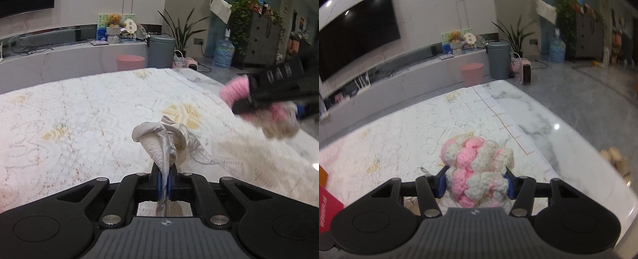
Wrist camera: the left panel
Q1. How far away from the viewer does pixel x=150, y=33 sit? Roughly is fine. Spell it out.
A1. one hundred sixty-seven centimetres

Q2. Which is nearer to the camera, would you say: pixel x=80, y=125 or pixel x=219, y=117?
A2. pixel x=80, y=125

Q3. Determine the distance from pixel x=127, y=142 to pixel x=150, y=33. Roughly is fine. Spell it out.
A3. one hundred seventy-four centimetres

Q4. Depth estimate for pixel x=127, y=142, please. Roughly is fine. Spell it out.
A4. twenty-four centimetres

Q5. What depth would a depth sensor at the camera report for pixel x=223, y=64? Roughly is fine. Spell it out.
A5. two hundred twenty-six centimetres

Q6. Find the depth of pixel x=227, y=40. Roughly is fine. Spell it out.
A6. two hundred fourteen centimetres

